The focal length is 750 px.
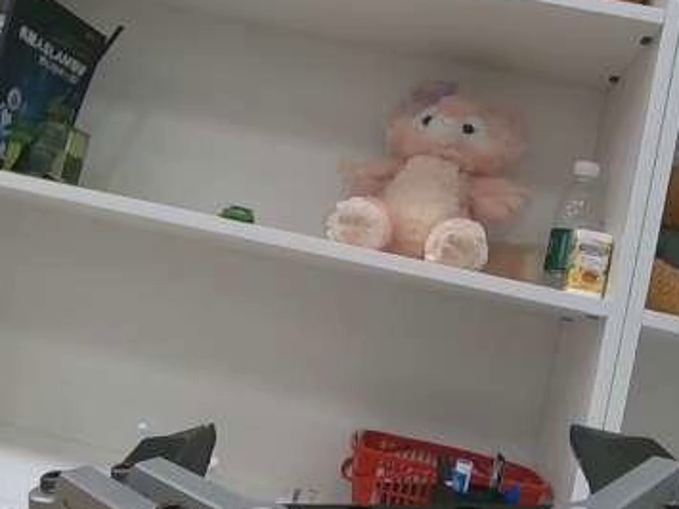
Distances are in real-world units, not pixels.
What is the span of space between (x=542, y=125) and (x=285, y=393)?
1.776 ft

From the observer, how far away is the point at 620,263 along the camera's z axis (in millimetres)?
837

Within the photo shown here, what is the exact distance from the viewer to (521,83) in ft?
3.615

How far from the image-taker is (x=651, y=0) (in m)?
0.937

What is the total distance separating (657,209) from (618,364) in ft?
0.594

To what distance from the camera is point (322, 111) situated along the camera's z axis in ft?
3.677

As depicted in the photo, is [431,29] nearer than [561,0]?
No

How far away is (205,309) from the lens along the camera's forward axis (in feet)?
3.621

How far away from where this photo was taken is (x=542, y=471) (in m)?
0.976

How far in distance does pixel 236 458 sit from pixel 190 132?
0.486 m

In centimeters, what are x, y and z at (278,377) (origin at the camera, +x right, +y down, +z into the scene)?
(-8.8, 17.9, 108.6)

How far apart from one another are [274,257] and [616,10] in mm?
550

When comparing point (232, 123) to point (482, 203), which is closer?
point (482, 203)

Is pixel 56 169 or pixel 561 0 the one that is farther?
pixel 56 169

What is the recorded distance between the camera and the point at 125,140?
1141mm

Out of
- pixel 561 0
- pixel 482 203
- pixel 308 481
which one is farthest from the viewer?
pixel 308 481

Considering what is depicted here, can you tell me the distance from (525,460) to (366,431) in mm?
229

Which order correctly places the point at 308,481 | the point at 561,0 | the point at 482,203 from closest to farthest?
1. the point at 561,0
2. the point at 482,203
3. the point at 308,481

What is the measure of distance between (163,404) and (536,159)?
652 mm

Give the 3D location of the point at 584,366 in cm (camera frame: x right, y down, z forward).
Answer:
(29.3, 13.4, 88.3)

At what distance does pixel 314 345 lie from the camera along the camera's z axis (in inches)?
42.80

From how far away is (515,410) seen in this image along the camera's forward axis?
105.8 cm

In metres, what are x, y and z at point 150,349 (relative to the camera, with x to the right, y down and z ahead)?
(-0.277, 0.140, 1.104)
